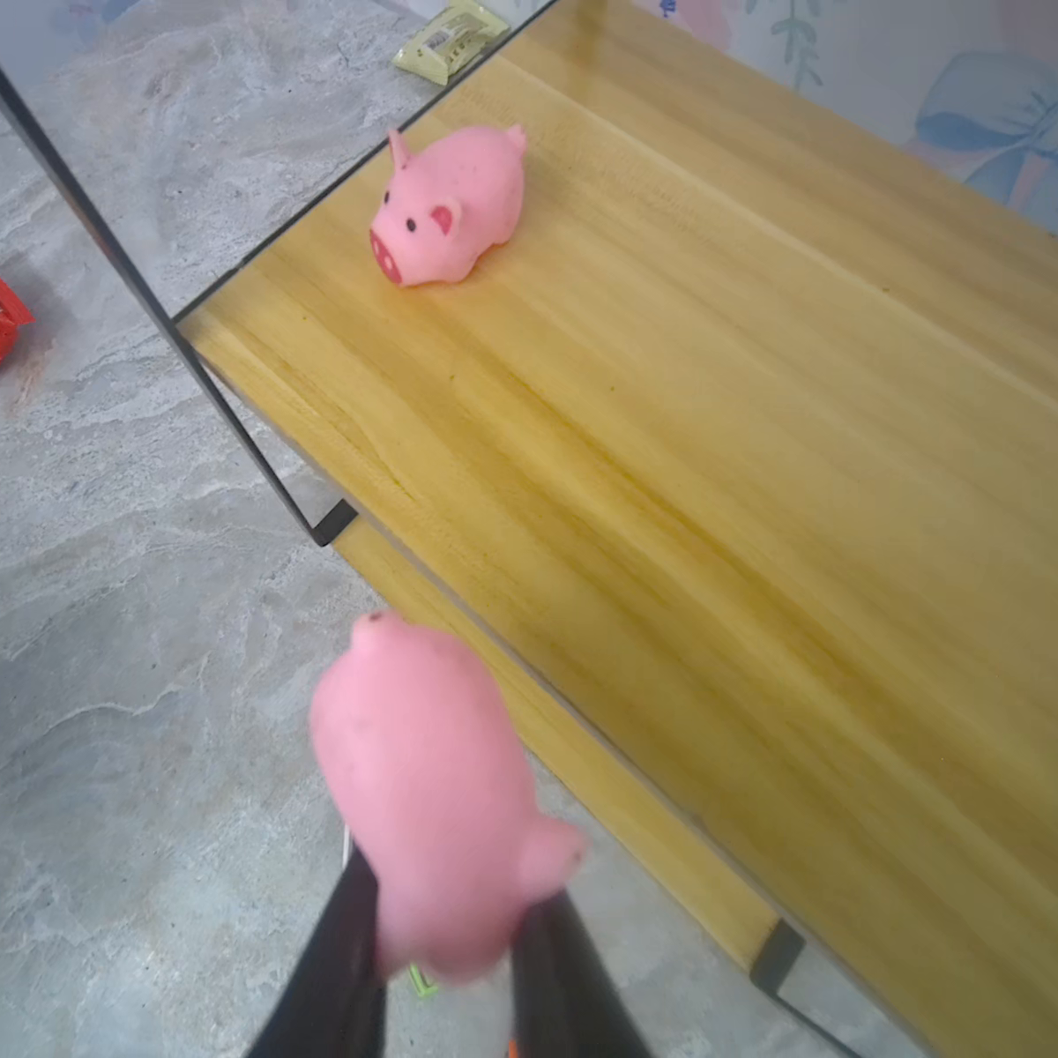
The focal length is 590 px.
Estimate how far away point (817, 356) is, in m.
0.166
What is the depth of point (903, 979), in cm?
11.9
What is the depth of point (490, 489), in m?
0.156
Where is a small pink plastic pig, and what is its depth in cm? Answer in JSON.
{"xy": [480, 821], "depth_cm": 8.2}
